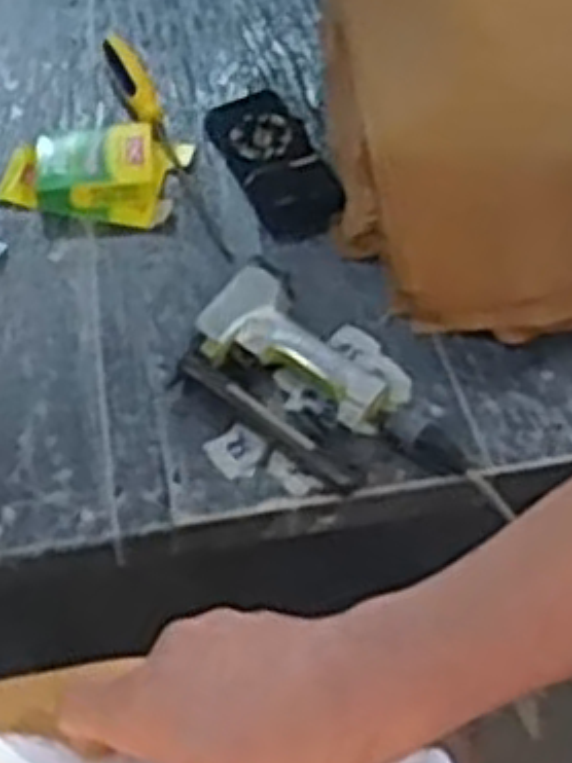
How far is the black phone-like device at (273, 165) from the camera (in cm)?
126.9
